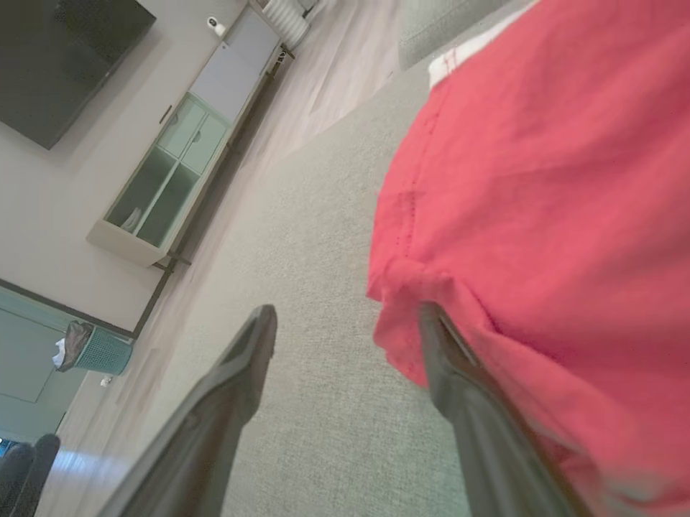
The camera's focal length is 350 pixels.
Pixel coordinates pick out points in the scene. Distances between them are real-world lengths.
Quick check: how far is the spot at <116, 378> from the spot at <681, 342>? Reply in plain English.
Roughly 247.9cm in a straight line.
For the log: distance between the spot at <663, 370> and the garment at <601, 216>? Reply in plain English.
Around 3.4cm, point to point.
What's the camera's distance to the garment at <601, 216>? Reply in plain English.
Looks like 7.9cm.
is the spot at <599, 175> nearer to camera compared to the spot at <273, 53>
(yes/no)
Yes
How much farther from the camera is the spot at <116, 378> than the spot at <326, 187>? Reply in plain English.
By about 168.0cm.
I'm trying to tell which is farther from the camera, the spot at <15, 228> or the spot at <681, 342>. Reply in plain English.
That would be the spot at <15, 228>.
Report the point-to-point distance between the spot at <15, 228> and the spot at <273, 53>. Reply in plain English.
206.9cm or so.
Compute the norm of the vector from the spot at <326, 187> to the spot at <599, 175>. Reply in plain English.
Straight line: 24.5cm.
